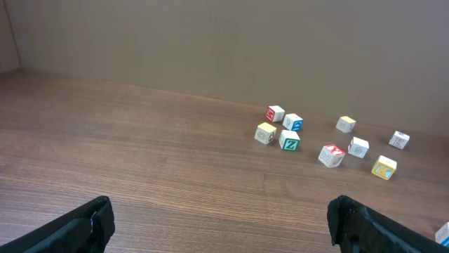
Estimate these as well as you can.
In pixel coordinates, is x of the green-faced cube seen at (289, 138) minus x of the plain cube seen at (359, 146) positive or negative?
[1] negative
[2] positive
Answer:
1
Would the left arm have the shorter reach to the pale cube seen at (346, 123), if arms stood at the photo's left and right edges?
[1] yes
[2] no
Answer:
2
If you nudge a selection box from the plain cube seen at (359, 146) to the green-faced cube seen at (289, 138) on this image using arrow keys, do you press right or left?
[1] left
[2] right
Answer:
1
